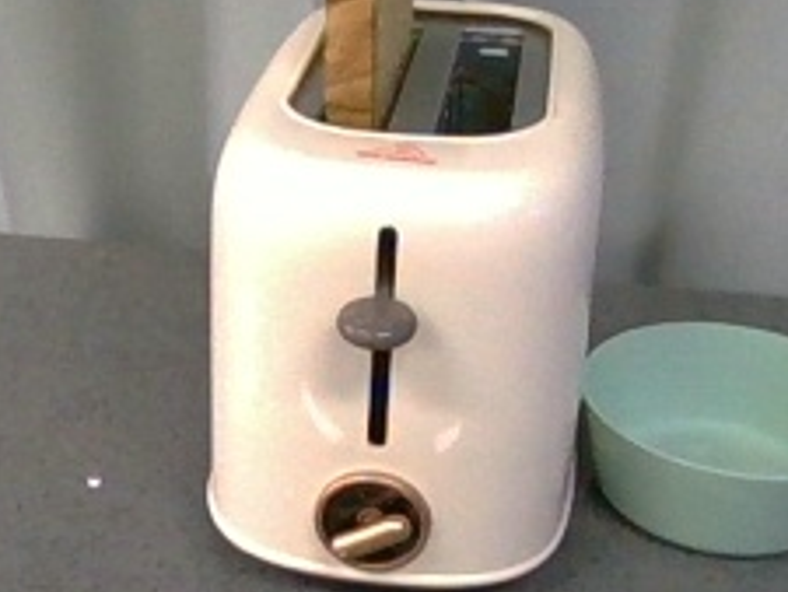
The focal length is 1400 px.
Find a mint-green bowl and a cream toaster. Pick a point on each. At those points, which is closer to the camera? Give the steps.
Mint-green bowl: pixel (754, 481), depth ~ 49.4 cm
Cream toaster: pixel (404, 267), depth ~ 42.7 cm
Compare the depths: 42.7 < 49.4
Closer: cream toaster
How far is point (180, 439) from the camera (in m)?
0.601
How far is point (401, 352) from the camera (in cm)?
43.8
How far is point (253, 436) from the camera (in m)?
0.477
